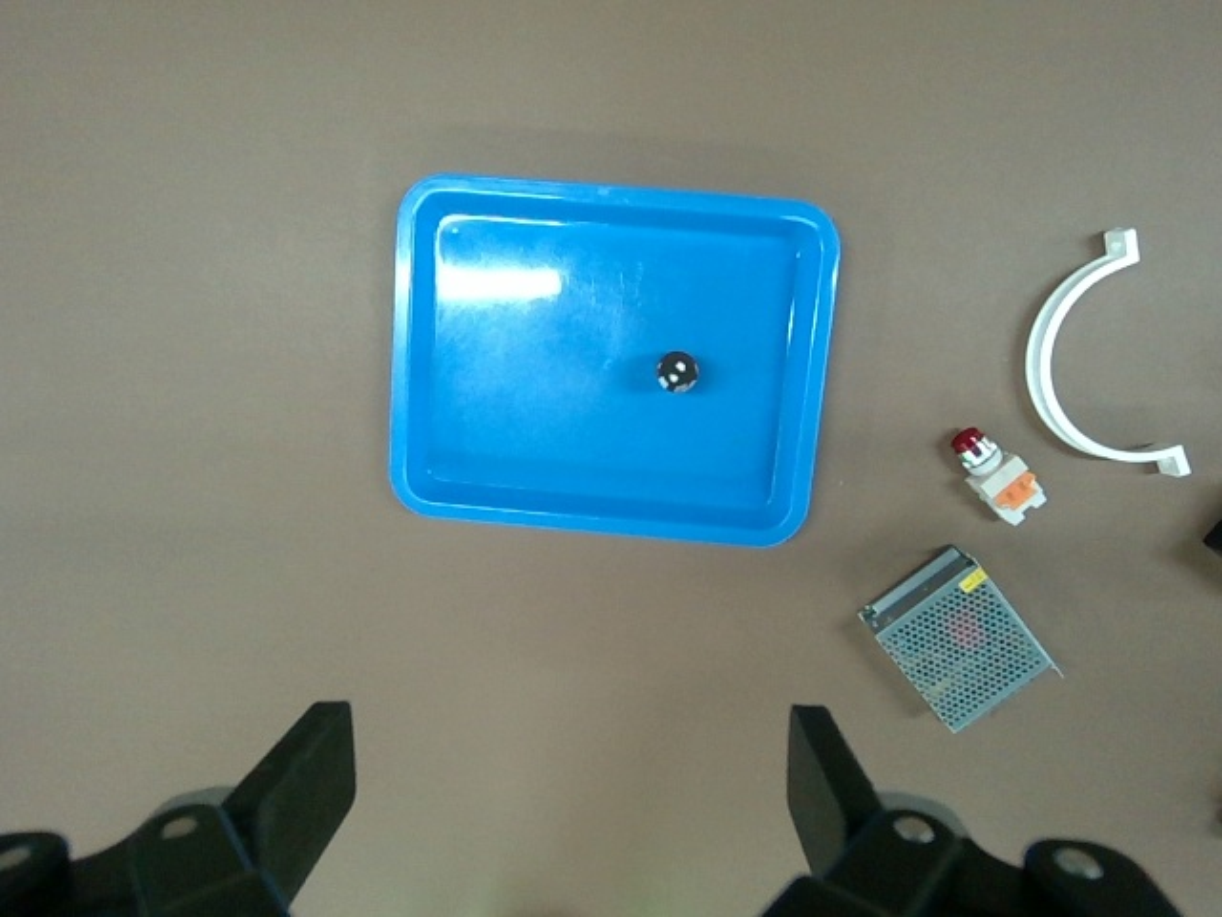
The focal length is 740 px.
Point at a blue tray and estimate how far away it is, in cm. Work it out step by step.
Location: (545, 295)
Opposite edges: (393, 340), (823, 377)
Span in the image = sqrt((823 - 393)**2 + (377 - 340)**2) = 432 px
Real span ~ 33.5 cm
Distance from the camera = focal length * real span / span in the image = 740 * 33.5 / 432 = 57.4 cm
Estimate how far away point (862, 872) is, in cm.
9.4
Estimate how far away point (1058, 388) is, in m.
0.59
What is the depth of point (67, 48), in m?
0.57
